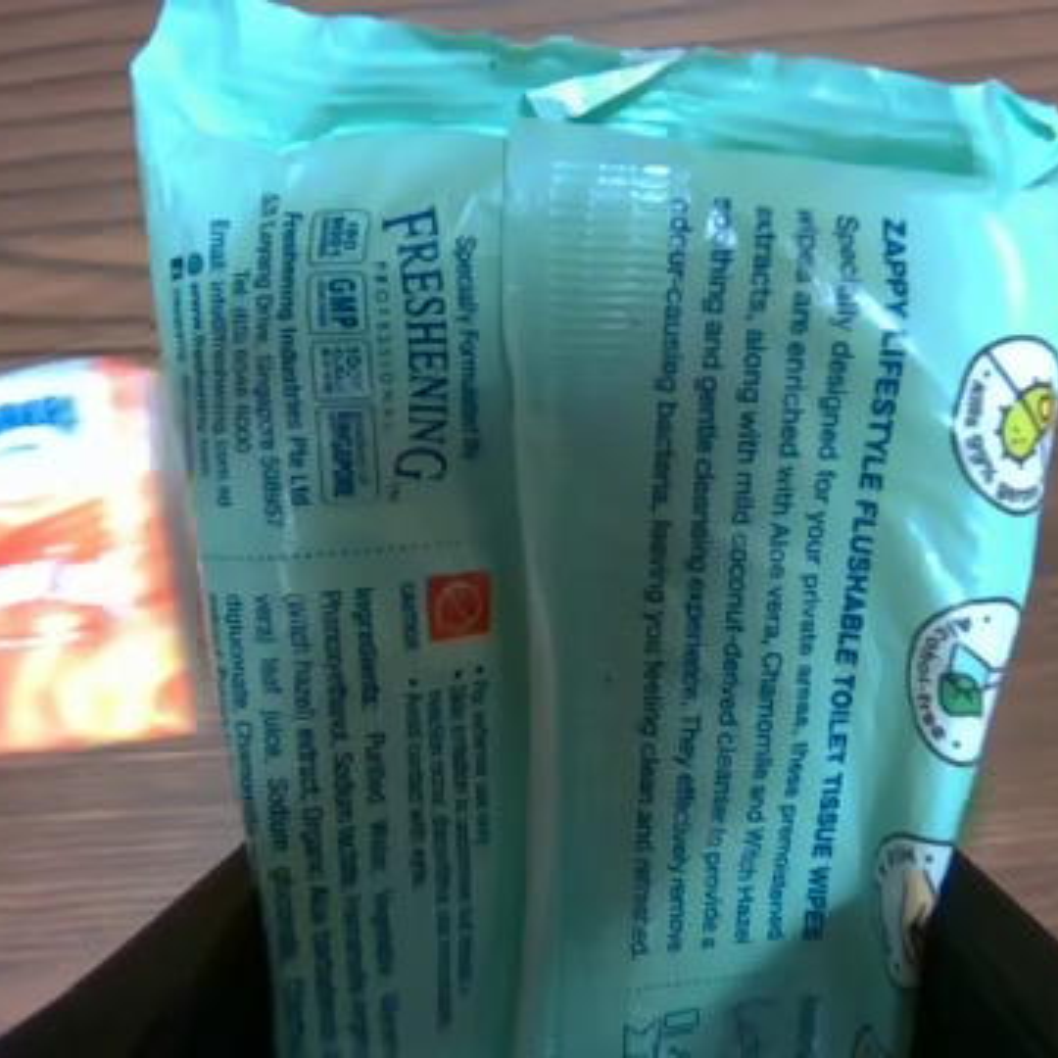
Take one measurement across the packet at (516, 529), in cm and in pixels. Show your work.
Physical span: about 6.0 cm
Edges: (198, 529), (1033, 529)
Span in the image = 1033 - 198 = 835 px
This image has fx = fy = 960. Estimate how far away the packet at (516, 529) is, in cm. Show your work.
Depth = focal length * physical span / span in the image = 960 * 6.0 / 835 = 6.9 cm
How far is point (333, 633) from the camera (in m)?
0.071
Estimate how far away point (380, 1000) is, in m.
0.077
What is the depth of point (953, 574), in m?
0.068
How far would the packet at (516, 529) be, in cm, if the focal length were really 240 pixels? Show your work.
Depth = focal length * physical span / span in the image = 240 * 6.0 / 835 = 1.7 cm
